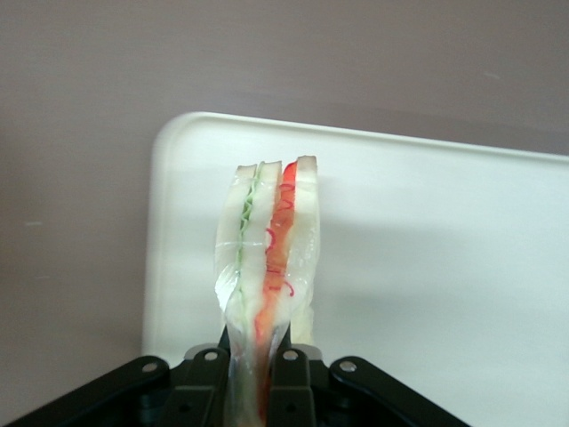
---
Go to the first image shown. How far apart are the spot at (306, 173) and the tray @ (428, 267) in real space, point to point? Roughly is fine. 16 centimetres.
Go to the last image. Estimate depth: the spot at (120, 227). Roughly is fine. 27 centimetres.
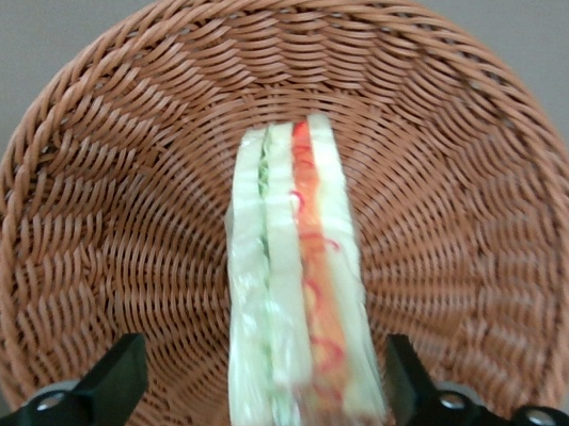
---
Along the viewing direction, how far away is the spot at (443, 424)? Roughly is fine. 10 centimetres.
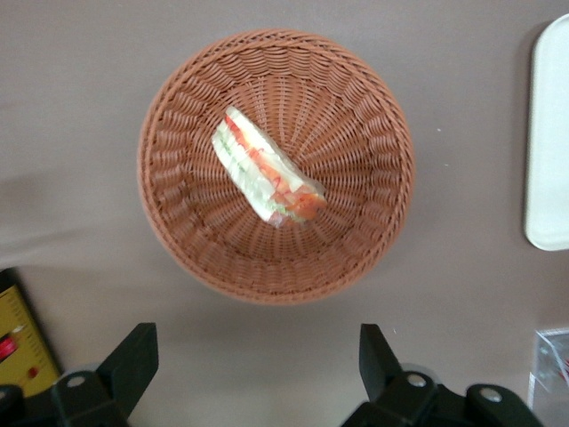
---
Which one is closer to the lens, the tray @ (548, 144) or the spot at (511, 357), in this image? The tray @ (548, 144).
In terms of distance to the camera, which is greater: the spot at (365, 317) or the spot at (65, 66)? The spot at (365, 317).
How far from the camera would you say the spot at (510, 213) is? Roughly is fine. 43 centimetres.
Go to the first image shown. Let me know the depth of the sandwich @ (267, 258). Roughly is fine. 14 centimetres.
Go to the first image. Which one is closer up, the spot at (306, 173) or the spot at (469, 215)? The spot at (306, 173).
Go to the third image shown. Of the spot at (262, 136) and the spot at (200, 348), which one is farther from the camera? The spot at (200, 348).
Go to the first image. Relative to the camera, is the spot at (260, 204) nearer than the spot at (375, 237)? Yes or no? Yes.
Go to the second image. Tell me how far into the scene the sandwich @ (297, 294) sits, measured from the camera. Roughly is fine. 14 centimetres.
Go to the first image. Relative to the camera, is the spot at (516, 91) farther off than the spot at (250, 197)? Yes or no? Yes.
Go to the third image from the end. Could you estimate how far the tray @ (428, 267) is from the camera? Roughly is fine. 28 centimetres.
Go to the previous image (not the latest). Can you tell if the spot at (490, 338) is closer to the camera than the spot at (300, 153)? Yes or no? No.
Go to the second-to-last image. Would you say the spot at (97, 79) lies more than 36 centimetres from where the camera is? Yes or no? No.
